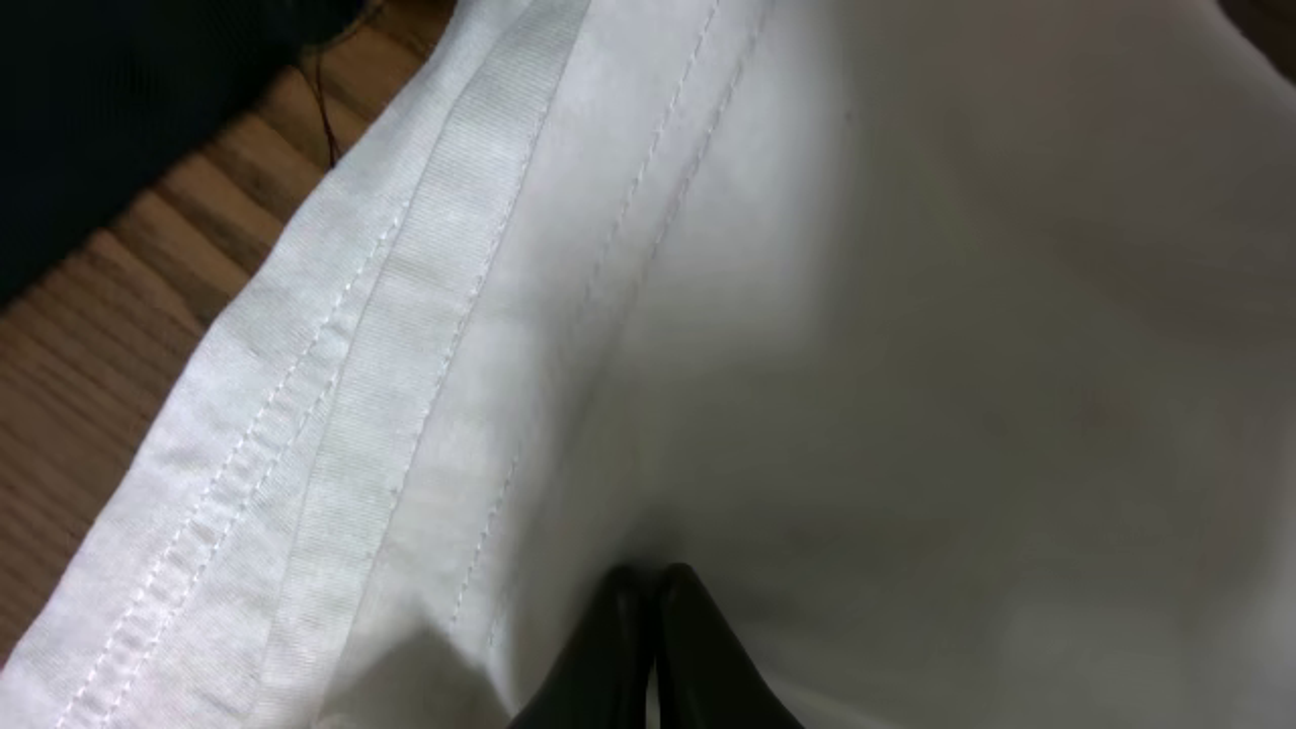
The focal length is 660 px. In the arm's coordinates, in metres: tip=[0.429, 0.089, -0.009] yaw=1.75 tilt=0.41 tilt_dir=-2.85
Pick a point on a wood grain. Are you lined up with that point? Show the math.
Wood grain: at (102, 331)
Going straight down, the gripper lands at: (646, 594)
Offset right in the picture ≈ -0.084 m
Offset up in the picture ≈ 0.038 m
Picture right, in the arm's axes = (cos(yaw), sin(yaw)) = (cos(1.75), sin(1.75)) = (-0.178, 0.984)
Picture up, in the arm's axes = (-sin(yaw), cos(yaw)) = (-0.984, -0.178)
Move = offset right × picture right + offset up × picture up = -0.084 × (-0.178, 0.984) + 0.038 × (-0.984, -0.178) = (-0.022, -0.089) m
Goal = tip + move = (0.429, 0.089) + (-0.022, -0.089) = (0.407, 0.000) m
Distance to move = √((-0.022)² + (-0.089)²) = 0.092 m
Lined up (within 0.02 m)? 0.092 ≥ 0.02, so no
